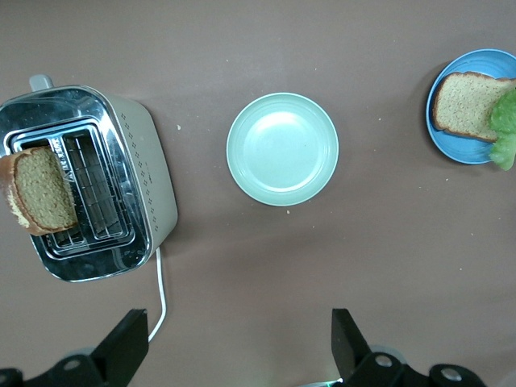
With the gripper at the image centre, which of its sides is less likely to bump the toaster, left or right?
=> right
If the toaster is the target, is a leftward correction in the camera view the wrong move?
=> no
